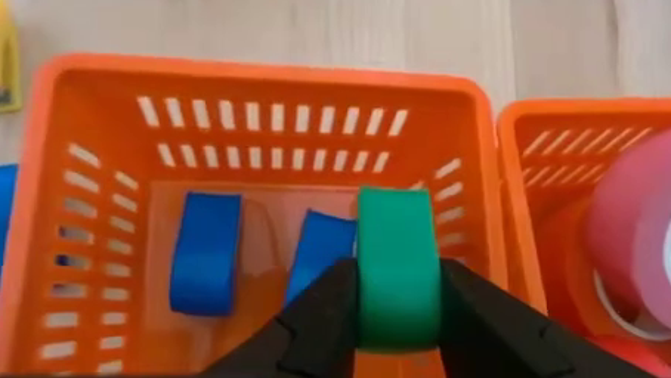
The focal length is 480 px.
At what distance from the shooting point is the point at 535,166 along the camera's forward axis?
0.16 meters

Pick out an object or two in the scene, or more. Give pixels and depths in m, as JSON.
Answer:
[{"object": "small green stapler", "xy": [399, 282], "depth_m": 0.099}]

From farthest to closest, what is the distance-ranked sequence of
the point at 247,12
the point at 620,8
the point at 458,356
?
the point at 620,8
the point at 247,12
the point at 458,356

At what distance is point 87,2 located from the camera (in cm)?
18.2

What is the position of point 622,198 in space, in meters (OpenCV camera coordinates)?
(0.081, 0.003, 0.131)

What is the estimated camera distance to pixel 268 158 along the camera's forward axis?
156 millimetres

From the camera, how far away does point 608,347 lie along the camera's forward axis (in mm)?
138

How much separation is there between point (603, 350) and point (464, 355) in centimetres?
2.6

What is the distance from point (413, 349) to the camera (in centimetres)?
9.9

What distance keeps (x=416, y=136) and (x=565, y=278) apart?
0.07m

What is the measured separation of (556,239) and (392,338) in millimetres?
90

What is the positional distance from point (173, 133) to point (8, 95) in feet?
0.23

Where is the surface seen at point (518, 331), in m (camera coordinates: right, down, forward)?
(0.027, 0.021, 0.070)

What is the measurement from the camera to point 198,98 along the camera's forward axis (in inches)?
5.04

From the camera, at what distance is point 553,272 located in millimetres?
157

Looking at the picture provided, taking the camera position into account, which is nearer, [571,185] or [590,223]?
[590,223]

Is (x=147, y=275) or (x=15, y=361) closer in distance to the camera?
(x=15, y=361)

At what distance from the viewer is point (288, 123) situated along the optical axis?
14.0 centimetres
